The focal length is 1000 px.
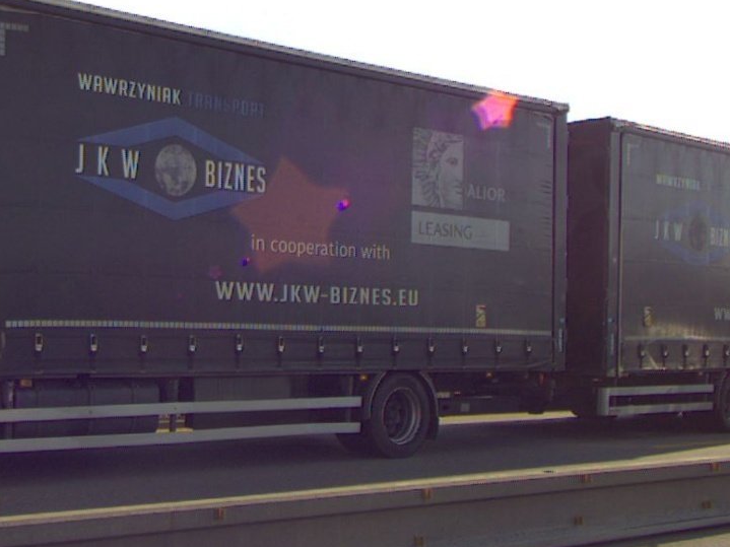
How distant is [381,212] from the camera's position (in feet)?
35.9

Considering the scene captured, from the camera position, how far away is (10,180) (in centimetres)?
782

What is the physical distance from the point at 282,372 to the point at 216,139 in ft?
9.40

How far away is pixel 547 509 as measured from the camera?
23.0 ft

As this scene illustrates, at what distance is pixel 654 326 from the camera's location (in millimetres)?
14459

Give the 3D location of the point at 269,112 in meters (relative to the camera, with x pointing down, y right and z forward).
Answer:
(-1.51, -0.93, 9.82)

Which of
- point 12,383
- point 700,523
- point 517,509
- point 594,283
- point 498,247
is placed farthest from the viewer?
point 594,283

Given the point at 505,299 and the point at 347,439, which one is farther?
the point at 505,299

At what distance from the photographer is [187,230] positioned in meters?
9.29

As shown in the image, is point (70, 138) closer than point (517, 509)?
No

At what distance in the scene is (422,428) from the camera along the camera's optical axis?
11510mm

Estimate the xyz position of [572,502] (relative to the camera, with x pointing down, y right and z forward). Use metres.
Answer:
(1.50, 1.35, 7.20)

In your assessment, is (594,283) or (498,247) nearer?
(498,247)

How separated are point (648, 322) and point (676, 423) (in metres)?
1.83

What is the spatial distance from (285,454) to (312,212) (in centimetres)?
235

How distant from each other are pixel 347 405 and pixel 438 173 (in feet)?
8.86

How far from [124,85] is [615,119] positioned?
7.44 meters

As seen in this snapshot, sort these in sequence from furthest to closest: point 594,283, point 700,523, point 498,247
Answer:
point 594,283 > point 498,247 > point 700,523

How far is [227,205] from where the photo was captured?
9.45 meters

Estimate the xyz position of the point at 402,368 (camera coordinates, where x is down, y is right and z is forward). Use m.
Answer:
(1.00, 0.38, 11.19)

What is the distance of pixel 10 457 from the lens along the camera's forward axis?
16.3ft

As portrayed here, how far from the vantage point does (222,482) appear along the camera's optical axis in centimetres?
837

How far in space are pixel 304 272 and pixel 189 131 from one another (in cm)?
187
